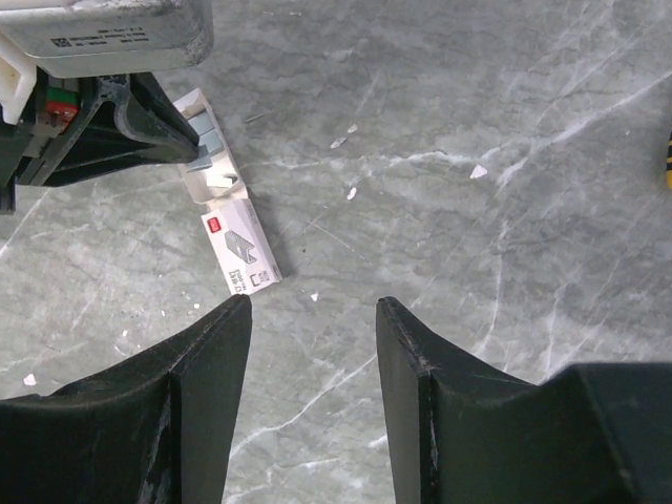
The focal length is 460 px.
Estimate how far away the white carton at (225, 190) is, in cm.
29.1
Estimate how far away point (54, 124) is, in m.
0.130
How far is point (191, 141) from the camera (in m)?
0.246
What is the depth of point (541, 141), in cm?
25.8
